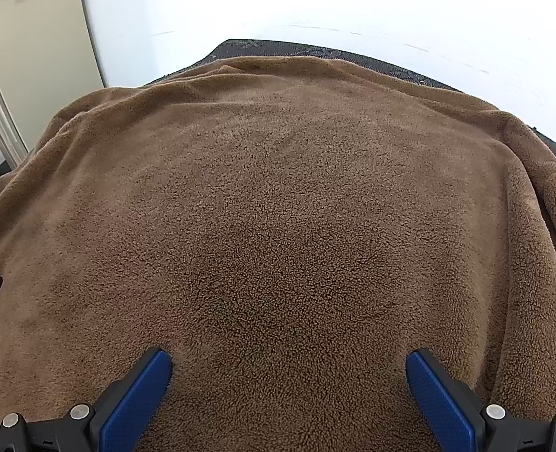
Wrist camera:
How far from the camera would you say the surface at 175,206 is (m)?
0.170
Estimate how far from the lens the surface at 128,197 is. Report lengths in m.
0.180
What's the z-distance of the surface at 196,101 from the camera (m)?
0.261
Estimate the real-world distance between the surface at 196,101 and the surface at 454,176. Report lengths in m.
0.238
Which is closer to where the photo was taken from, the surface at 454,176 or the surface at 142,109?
surface at 454,176
